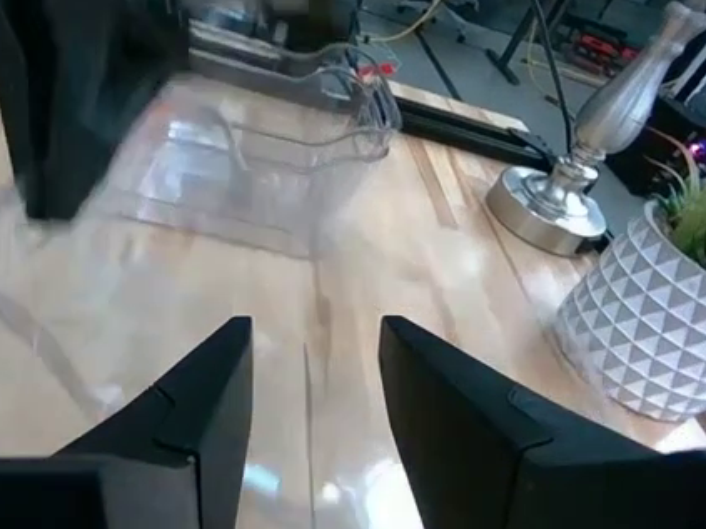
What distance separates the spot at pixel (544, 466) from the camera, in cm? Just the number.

5.7

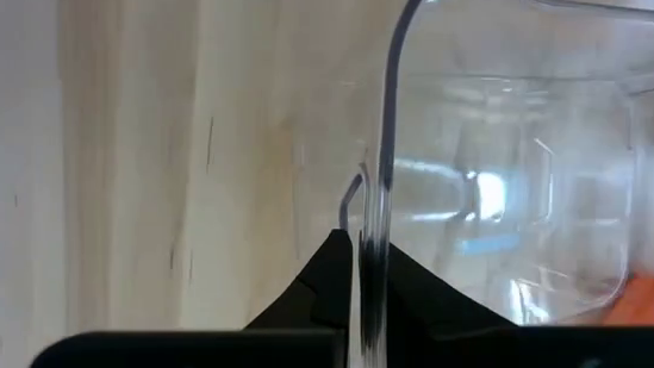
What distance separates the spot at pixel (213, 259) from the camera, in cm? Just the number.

25.6

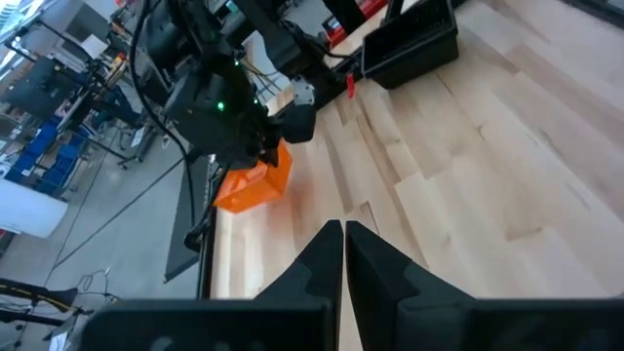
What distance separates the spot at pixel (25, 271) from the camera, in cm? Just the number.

522.2

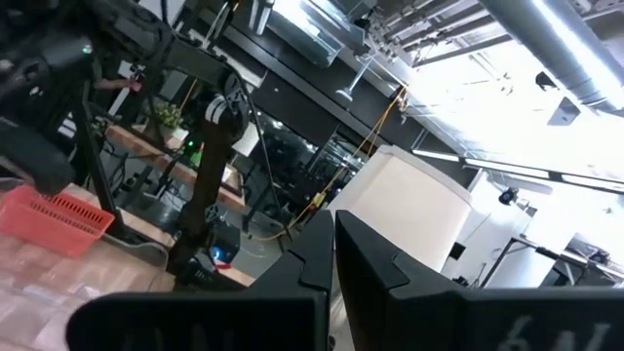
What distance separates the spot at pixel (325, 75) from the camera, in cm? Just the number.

510.4

